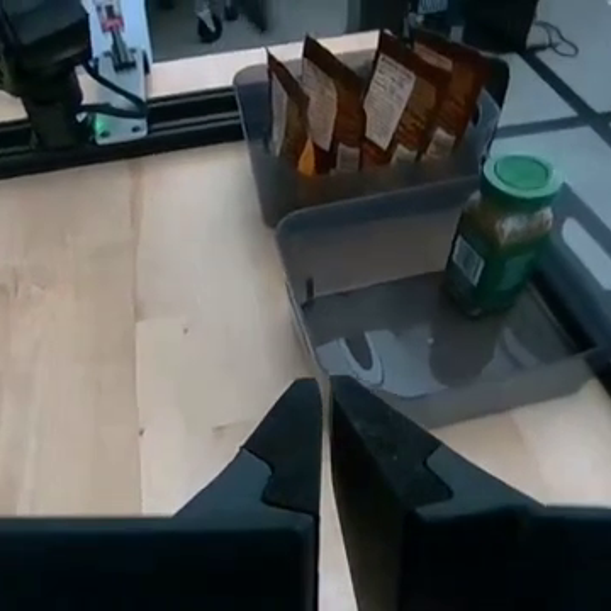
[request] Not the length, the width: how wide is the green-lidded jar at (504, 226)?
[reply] 5.3 centimetres
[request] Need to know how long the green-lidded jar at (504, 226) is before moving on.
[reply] 11.3 centimetres
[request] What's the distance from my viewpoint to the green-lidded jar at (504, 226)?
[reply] 33.1 centimetres
